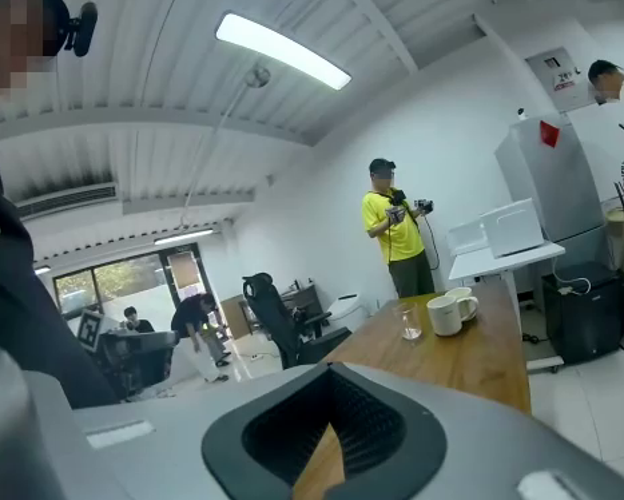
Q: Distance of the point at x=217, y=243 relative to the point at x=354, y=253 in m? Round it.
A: Roughly 3.7 m
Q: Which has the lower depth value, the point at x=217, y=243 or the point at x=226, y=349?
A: The point at x=226, y=349
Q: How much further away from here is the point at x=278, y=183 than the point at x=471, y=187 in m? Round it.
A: Roughly 1.9 m
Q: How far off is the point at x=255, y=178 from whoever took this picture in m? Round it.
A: Roughly 3.5 m
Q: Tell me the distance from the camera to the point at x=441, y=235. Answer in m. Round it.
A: Roughly 1.8 m
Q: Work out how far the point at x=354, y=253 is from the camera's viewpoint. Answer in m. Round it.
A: Roughly 2.6 m
